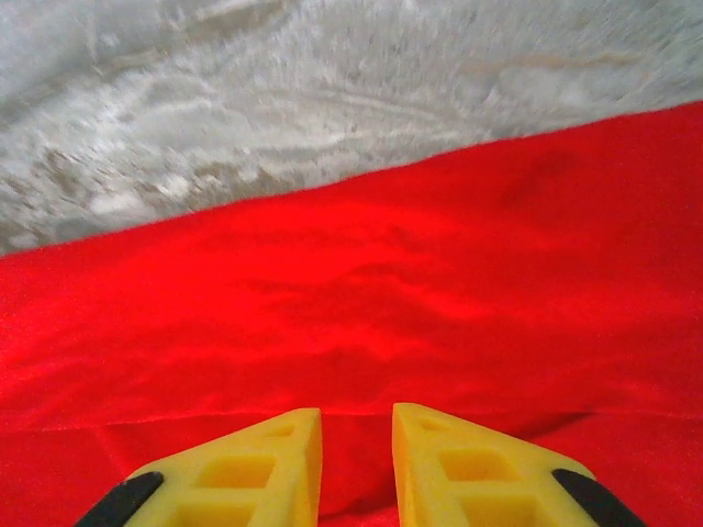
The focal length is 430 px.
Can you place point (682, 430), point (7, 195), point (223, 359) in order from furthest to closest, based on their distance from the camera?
1. point (7, 195)
2. point (223, 359)
3. point (682, 430)

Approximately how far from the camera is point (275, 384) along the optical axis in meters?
0.184

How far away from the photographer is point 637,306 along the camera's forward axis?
153mm

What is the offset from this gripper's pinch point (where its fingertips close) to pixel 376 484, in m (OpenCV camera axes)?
(0.008, 0.054, 0.078)

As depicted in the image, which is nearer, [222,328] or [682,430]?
[682,430]

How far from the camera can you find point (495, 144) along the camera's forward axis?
0.555ft

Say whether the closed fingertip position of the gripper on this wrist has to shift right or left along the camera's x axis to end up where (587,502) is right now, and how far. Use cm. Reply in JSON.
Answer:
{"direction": "right", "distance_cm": 3.0}

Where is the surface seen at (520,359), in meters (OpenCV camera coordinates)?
(0.063, 0.036, 0.162)

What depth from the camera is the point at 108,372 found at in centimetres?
20.3

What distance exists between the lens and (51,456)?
0.208 meters

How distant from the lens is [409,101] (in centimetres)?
18.0

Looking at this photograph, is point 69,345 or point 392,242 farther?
point 69,345

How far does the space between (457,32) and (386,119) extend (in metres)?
0.046

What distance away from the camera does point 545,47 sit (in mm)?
168

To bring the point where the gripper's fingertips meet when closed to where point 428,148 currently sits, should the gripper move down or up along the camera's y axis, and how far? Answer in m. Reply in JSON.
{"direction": "up", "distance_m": 0.083}

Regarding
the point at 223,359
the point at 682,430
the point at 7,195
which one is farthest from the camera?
the point at 7,195

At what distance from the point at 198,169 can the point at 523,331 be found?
15.9cm

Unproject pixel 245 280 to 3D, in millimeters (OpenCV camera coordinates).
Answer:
(-47, 7, 190)

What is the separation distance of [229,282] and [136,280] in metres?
0.049

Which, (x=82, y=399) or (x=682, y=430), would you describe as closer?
(x=682, y=430)

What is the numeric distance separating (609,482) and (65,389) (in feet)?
0.790

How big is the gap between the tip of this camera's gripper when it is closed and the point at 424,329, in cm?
8.3

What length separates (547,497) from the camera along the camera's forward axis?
2.24 inches

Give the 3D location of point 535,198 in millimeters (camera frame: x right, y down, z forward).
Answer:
(70, -25, 164)

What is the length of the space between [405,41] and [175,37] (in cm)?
11.4

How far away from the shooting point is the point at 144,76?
212 millimetres

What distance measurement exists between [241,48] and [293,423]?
0.181 metres
